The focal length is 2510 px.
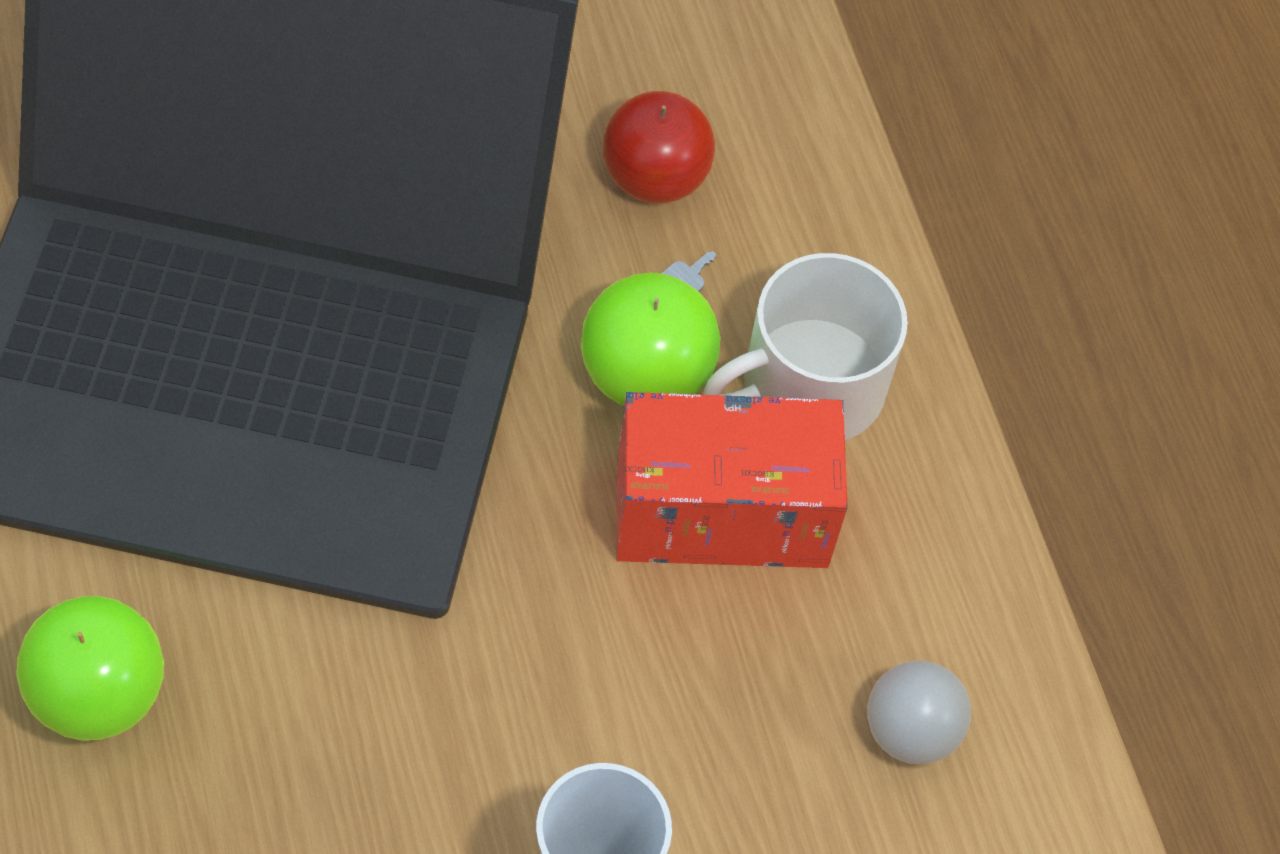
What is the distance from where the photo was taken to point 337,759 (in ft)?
4.508

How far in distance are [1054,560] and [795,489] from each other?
1.153m

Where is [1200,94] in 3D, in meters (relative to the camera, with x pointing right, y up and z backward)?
(0.618, 0.366, -2.770)

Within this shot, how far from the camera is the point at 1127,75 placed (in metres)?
2.776

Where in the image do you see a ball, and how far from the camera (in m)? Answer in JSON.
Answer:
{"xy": [919, 712], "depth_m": 1.352}

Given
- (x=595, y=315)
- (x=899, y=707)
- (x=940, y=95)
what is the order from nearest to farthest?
(x=899, y=707) → (x=595, y=315) → (x=940, y=95)

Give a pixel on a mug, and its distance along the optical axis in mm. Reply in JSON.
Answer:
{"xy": [823, 338], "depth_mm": 1519}

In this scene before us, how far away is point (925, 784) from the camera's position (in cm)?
139.1

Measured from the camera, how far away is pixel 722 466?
138.6 cm

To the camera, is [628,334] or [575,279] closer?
[628,334]

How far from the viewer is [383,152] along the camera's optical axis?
1.470 meters

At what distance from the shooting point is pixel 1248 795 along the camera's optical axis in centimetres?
238.0

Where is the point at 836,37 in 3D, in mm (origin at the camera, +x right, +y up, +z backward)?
(128, 253, -1632)

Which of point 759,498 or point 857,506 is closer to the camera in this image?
point 759,498

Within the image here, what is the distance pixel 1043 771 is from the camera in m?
1.400

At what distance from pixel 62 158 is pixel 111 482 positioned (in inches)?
8.23

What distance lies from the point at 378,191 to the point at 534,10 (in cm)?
15.2

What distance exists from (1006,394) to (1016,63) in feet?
1.383

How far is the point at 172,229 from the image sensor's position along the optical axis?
4.967 ft
